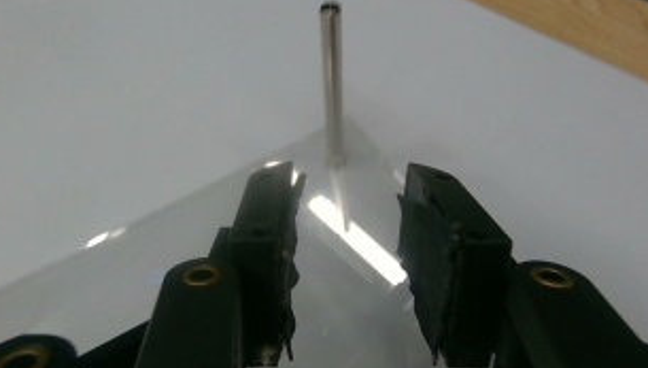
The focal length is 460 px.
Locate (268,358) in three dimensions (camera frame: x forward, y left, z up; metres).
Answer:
(0.077, 0.009, -0.029)

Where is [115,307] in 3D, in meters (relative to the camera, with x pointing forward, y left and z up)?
(0.154, 0.071, -0.042)

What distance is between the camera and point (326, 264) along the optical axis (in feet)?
0.522

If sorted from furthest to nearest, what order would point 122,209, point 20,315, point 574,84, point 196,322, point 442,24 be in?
1. point 442,24
2. point 574,84
3. point 122,209
4. point 20,315
5. point 196,322

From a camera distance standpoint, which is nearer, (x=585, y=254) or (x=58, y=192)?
(x=585, y=254)

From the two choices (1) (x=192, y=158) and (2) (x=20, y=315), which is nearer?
(2) (x=20, y=315)

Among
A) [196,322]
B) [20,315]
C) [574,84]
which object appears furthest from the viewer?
[574,84]

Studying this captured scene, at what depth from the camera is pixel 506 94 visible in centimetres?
19.9

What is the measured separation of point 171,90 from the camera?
21.5cm

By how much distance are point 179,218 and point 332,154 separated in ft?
0.212

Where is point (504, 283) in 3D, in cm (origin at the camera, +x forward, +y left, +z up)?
(7.5, -2.9, -1.6)

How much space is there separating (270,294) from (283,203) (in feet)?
0.062

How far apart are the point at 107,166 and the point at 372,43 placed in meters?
0.134

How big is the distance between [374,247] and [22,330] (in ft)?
0.404

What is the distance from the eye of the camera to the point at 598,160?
0.177 meters

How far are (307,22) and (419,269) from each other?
18.0 cm

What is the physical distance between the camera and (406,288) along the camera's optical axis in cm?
15.2

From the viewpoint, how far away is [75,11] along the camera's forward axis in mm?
262

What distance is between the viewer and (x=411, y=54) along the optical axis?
21.8cm

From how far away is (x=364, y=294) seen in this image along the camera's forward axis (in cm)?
15.2

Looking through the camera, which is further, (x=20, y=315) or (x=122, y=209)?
(x=122, y=209)

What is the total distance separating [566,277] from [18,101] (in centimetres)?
24.5

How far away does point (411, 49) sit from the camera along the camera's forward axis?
22.0 centimetres
